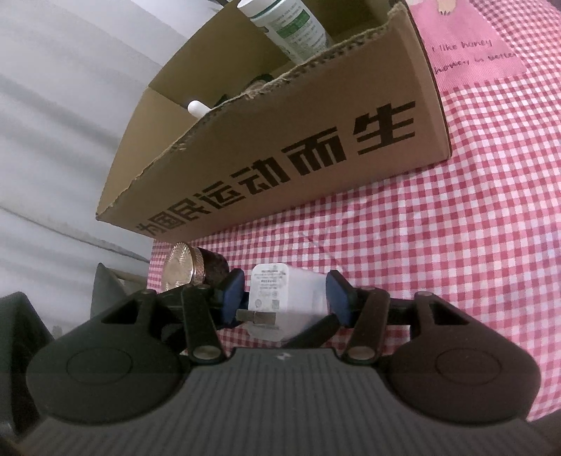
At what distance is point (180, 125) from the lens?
1.177 feet

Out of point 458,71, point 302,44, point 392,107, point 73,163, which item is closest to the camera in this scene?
point 392,107

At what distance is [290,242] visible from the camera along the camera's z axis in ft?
0.67

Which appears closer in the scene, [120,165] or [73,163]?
[120,165]

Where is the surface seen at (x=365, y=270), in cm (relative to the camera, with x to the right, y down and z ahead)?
(5.2, 3.5, 15.9)

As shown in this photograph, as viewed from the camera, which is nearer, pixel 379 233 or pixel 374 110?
pixel 374 110

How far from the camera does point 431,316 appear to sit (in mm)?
69

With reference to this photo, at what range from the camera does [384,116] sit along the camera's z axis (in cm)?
11.1

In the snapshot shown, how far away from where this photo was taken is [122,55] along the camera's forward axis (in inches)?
41.61

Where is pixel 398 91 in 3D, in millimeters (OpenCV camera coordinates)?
(48, -53, 95)

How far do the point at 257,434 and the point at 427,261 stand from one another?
13.5 centimetres

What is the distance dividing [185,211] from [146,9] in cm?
144.1

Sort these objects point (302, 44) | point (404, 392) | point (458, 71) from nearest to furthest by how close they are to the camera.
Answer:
point (404, 392)
point (458, 71)
point (302, 44)

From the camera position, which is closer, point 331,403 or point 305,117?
point 331,403

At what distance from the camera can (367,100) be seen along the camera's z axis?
10.2cm

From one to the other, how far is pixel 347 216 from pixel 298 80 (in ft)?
0.36

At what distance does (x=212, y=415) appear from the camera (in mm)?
36

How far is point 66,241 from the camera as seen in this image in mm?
813

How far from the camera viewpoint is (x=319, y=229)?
19.2cm

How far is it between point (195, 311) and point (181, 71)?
34.7 centimetres

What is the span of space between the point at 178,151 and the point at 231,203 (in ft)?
0.24

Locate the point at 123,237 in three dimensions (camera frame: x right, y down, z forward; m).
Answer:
(-0.728, 0.105, 1.030)

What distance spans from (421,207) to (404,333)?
0.08 meters
